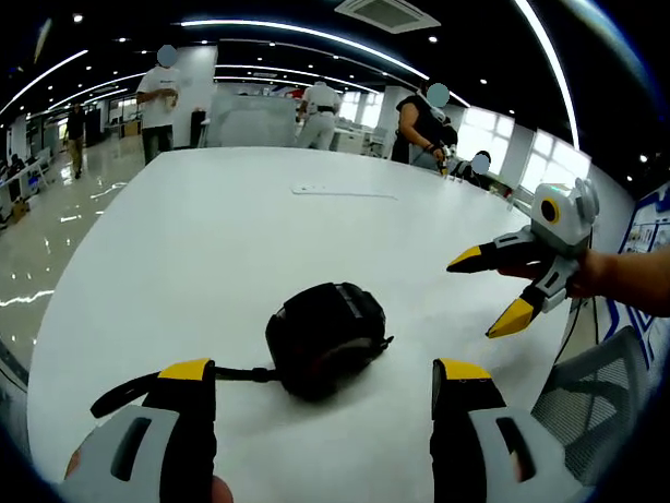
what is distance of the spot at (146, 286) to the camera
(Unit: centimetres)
20
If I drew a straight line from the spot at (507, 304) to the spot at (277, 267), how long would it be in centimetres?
39
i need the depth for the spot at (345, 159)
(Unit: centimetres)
100
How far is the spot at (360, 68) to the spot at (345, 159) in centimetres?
549
